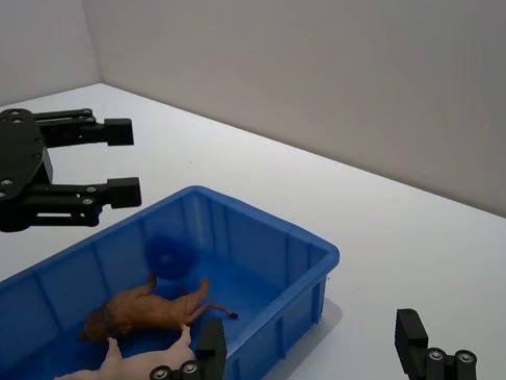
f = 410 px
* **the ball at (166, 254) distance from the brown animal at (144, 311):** 0.060 m
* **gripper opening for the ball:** 0.047 m
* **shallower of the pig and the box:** the pig
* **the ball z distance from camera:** 0.370 m
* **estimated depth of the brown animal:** 0.329 m
